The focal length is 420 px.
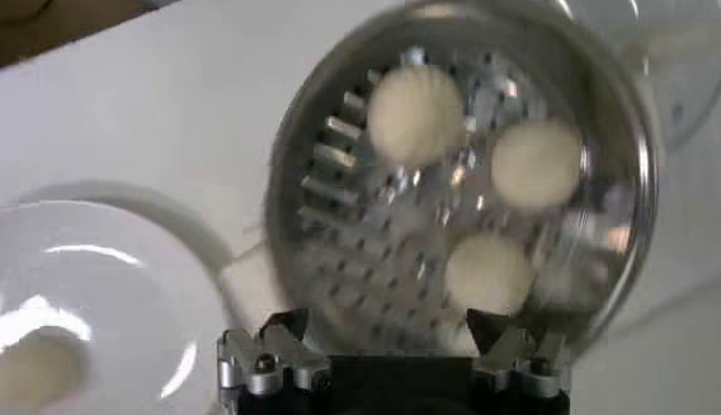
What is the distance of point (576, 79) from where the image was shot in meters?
0.332

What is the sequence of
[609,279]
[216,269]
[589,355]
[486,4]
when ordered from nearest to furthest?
[486,4] < [609,279] < [216,269] < [589,355]

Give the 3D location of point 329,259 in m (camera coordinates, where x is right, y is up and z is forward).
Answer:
(-0.027, -0.045, 0.356)

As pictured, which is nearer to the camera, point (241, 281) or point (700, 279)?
point (241, 281)

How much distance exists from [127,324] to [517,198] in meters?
0.439

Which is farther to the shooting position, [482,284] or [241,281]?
[482,284]

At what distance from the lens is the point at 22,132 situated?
43.1cm

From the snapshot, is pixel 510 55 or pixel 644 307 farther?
pixel 644 307

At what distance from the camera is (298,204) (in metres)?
0.341

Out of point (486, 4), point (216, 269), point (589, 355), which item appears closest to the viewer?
point (486, 4)

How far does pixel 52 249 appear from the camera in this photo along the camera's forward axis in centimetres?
44.3

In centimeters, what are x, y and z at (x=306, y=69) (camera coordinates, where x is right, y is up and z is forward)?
(-6.0, 15.3, 46.6)

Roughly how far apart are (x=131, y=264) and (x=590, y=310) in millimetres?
461

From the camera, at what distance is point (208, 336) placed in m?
0.485

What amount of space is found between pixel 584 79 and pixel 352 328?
280mm

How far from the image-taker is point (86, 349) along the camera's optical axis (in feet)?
1.538

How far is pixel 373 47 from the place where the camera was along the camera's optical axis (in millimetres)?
307

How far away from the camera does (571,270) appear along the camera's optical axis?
0.370 m

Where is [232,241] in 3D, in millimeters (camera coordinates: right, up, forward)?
(-147, -40, 482)

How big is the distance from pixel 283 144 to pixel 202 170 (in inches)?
9.11

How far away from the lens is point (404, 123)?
29.9 centimetres

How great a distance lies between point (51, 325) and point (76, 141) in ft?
0.672

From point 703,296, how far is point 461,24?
566 mm
